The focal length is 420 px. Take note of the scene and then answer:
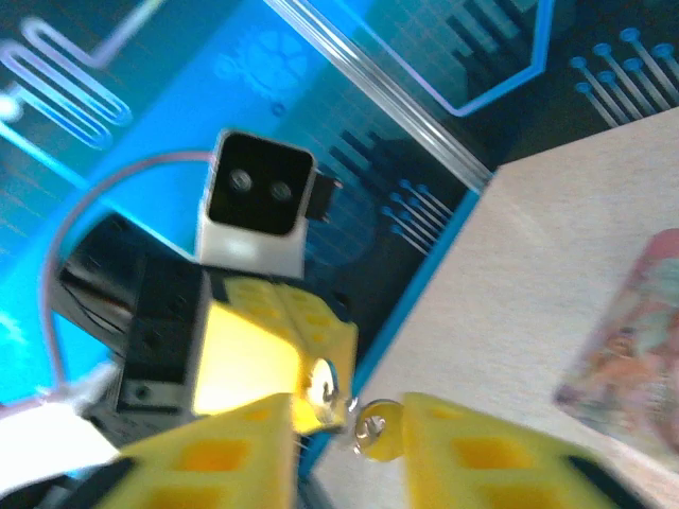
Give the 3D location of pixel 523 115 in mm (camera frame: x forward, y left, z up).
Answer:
(724, -320, 252)

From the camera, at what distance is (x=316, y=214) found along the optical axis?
198 millimetres

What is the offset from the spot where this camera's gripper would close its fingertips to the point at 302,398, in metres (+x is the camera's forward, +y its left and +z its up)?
(0.016, 0.011, -0.002)

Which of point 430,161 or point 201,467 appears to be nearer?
point 201,467

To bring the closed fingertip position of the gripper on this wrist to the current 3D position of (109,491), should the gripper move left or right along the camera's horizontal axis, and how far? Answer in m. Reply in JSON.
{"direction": "left", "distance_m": 0.033}

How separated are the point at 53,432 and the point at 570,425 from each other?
0.439 meters

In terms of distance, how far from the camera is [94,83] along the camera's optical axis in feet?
2.310

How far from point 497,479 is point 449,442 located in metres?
0.011

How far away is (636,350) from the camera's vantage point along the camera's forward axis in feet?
0.981

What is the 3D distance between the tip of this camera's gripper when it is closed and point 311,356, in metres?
0.023

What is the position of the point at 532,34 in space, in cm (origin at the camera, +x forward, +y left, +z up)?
(59.1, -27.5, 32.3)

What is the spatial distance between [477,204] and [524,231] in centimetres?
20.4

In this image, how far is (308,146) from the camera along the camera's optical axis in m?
0.826

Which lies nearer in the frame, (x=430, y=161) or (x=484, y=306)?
(x=484, y=306)

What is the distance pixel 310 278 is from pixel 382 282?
0.513 ft

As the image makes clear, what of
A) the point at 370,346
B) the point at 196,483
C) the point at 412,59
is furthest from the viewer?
the point at 370,346

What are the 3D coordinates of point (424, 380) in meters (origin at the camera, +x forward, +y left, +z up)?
(0.629, -0.127, -0.184)

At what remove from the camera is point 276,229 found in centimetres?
18.7

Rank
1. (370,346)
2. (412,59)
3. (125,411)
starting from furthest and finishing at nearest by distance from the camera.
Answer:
(370,346), (412,59), (125,411)

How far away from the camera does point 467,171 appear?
92.0 centimetres

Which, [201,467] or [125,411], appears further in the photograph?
[125,411]

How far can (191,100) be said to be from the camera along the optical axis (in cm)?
75.4

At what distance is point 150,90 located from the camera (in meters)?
0.732

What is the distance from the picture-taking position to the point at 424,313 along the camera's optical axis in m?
0.751

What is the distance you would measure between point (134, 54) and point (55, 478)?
664 millimetres

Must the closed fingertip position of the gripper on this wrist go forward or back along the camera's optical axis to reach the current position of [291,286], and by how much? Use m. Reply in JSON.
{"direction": "forward", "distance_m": 0.079}

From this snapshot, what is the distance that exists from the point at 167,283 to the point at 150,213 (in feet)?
2.057
